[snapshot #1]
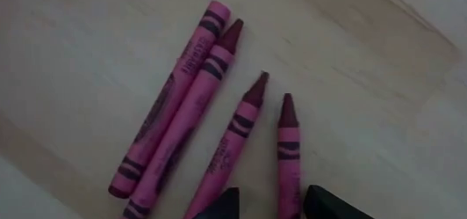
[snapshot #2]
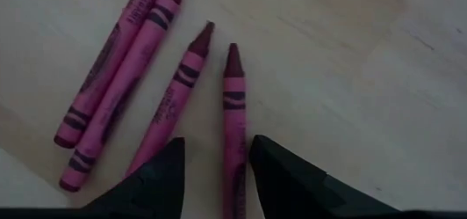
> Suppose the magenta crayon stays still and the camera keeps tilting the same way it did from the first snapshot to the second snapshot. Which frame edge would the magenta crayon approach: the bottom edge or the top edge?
the top edge
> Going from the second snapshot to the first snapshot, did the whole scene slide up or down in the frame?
down
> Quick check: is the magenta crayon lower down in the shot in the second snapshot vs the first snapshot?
no
